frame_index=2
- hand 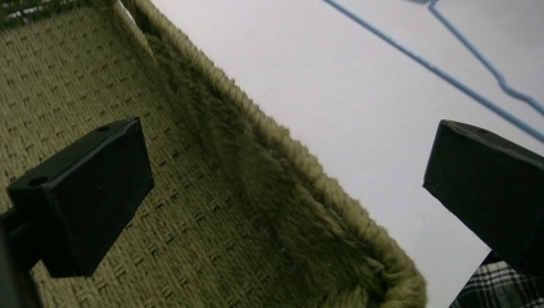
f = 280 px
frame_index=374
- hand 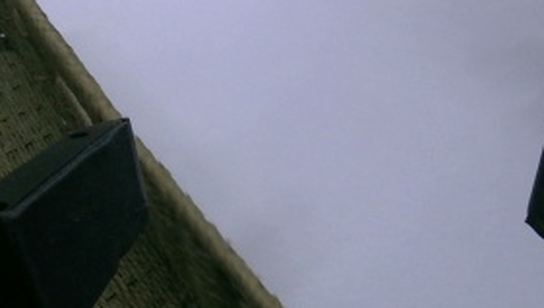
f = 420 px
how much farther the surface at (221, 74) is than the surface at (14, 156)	7.8 centimetres.
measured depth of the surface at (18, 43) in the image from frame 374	28.5 centimetres.
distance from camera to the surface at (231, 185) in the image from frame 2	19.9 centimetres.
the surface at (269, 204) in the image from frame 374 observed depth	27.1 centimetres.
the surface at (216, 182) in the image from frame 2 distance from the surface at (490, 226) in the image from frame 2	16.1 centimetres.
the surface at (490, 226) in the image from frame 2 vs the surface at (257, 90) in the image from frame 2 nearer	The surface at (490, 226) in the image from frame 2.
